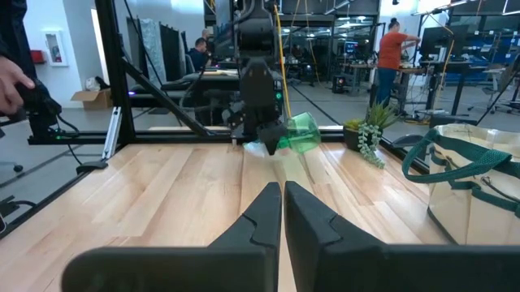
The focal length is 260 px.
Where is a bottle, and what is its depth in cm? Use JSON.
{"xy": [294, 133], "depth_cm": 56.8}
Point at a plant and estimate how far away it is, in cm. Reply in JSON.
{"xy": [373, 129], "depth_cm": 65.4}
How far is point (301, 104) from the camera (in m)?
5.04
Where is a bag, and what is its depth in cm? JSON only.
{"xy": [480, 182], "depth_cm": 28.4}
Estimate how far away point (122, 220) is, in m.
0.41
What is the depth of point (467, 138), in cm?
37.5
